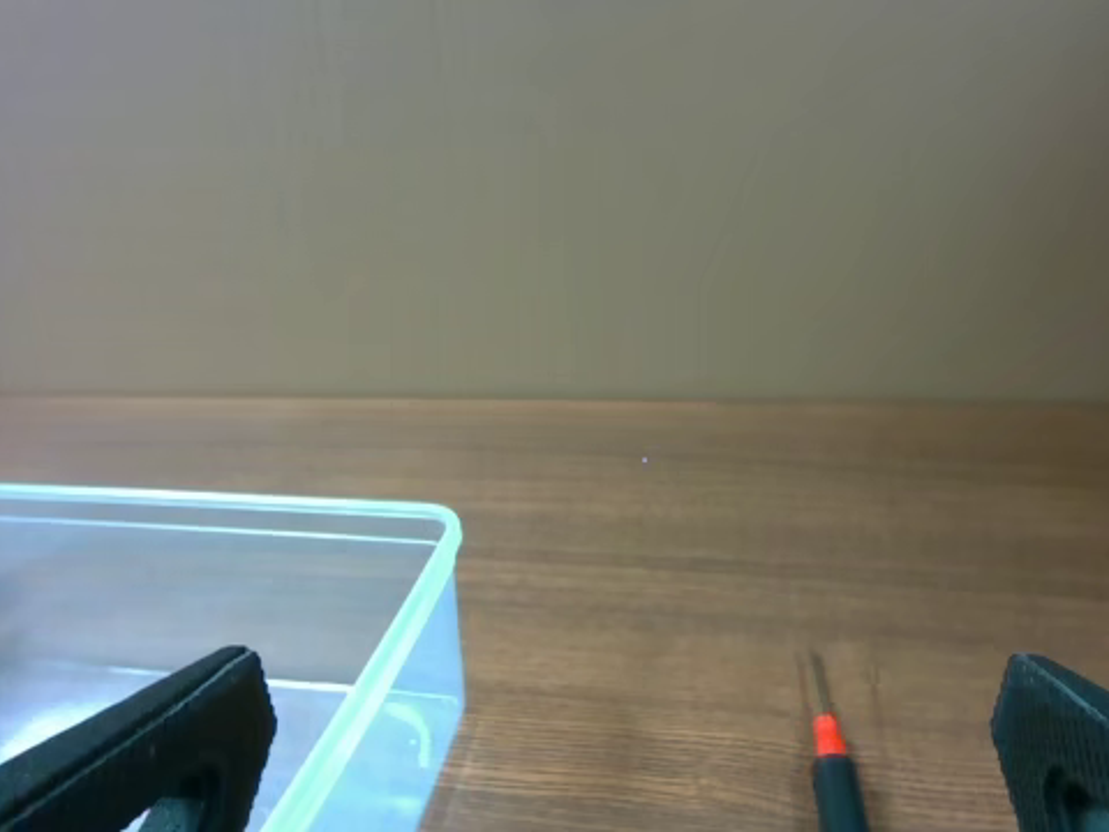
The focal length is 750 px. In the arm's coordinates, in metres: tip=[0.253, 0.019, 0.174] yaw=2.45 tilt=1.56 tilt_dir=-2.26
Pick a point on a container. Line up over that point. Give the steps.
Container: at (79, 588)
Spot straight below the gripper: below the picture
Error right in the picture: about -0.280 m
Error up in the picture: about 0.220 m
Picture right, in the arm's axes = (cos(yaw), sin(yaw)) = (cos(2.45), sin(2.45)) = (-0.770, 0.638)
Picture up, in the arm's axes = (-sin(yaw), cos(yaw)) = (-0.638, -0.770)
Move = error right * picture right + error up * picture up = -0.280 * (-0.770, 0.638) + 0.220 * (-0.638, -0.770) = (0.075, -0.348) m
New position = tip + move = (0.253, 0.019) + (0.075, -0.348) = (0.328, -0.329) m
Distance to move = sqrt(0.075^2 + (-0.348)^2) = 0.356 m
Lined up before the move (within 0.02 m)? 0.356 >= 0.02, so no
